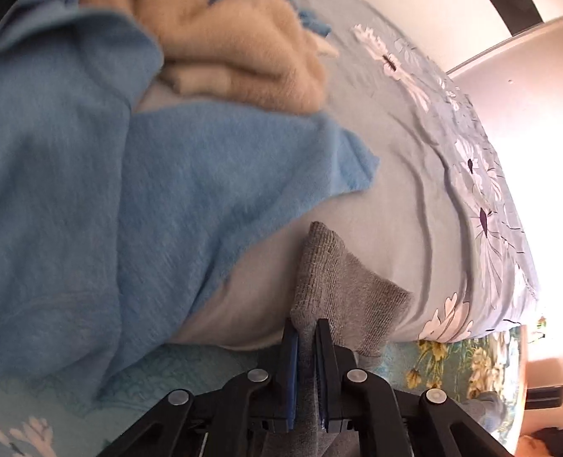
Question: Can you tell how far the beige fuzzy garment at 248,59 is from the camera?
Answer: Close to 12.1 cm.

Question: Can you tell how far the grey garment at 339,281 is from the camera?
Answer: Close to 13.0 cm.

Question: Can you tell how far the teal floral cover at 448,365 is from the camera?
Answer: Close to 24.7 cm.

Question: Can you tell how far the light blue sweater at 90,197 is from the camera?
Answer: Close to 7.0 cm.

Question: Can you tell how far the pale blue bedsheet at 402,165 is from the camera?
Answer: Close to 22.5 cm.

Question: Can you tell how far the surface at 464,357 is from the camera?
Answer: Close to 27.4 cm.

